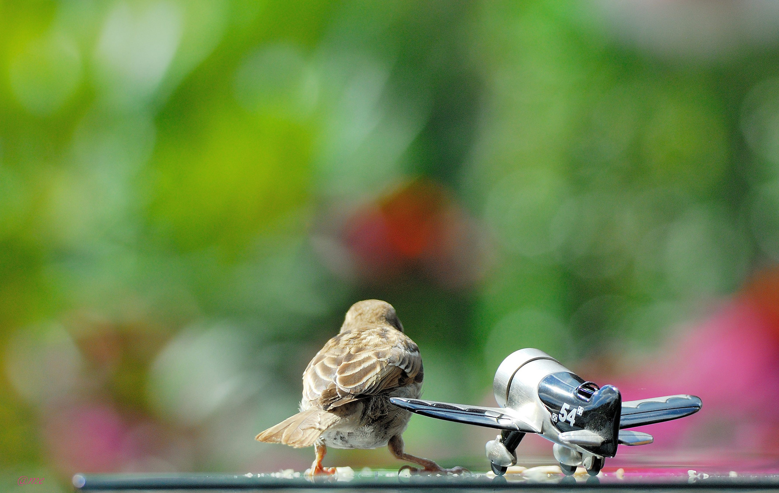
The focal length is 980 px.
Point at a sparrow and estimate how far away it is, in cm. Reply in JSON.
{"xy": [358, 390], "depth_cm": 54.1}
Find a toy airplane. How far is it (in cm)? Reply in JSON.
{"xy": [556, 413], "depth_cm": 48.1}
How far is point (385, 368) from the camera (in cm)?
55.6
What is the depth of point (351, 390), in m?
0.539
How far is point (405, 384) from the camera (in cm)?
57.1
